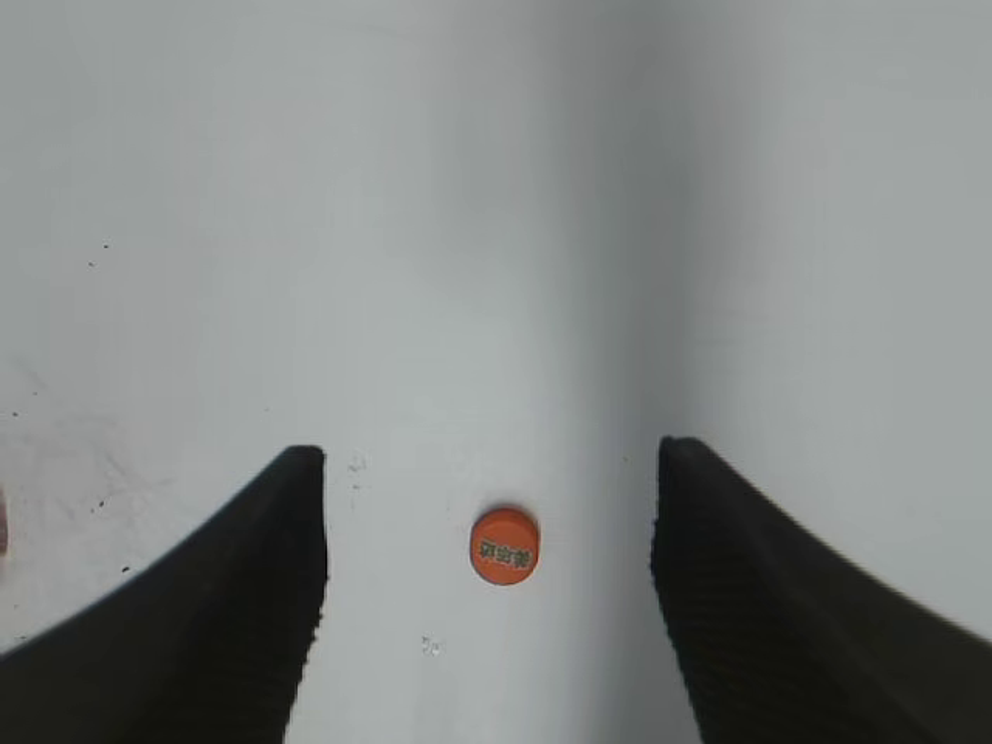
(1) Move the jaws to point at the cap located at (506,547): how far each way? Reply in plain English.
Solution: Depth aside, aligning with the cap located at (506,547) needs a move of 0.008 m right and 0.129 m down.
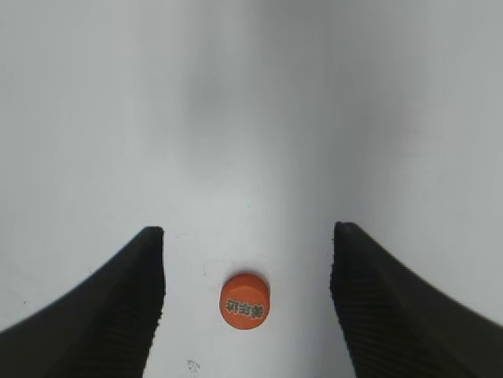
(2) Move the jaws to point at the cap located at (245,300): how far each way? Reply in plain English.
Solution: Depth aside, aligning with the cap located at (245,300) needs a move of 0.001 m left and 0.080 m down.
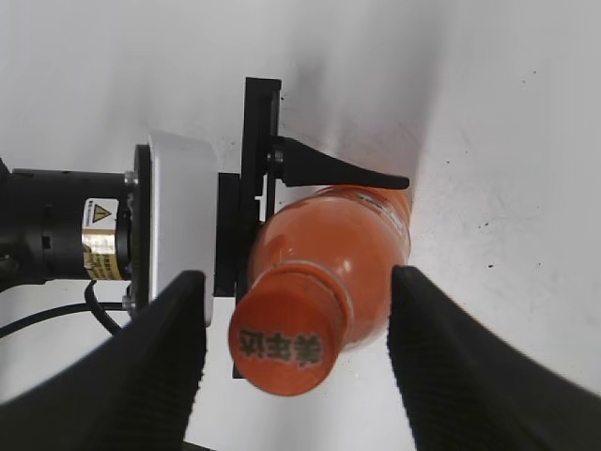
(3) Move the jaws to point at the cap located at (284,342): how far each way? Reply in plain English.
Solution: Depth aside, aligning with the cap located at (284,342) needs a move of 0.004 m left and 0.002 m down.
